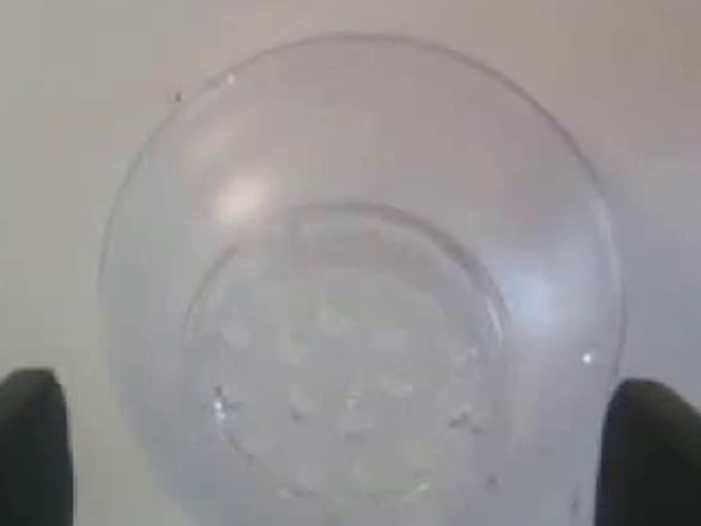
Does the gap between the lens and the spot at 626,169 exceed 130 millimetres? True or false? True.
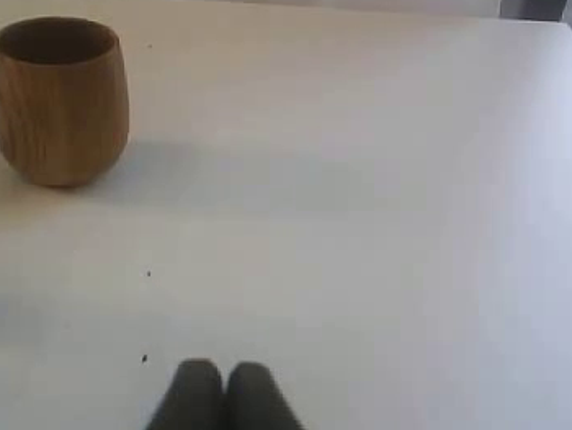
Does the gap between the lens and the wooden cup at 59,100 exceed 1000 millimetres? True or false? False.
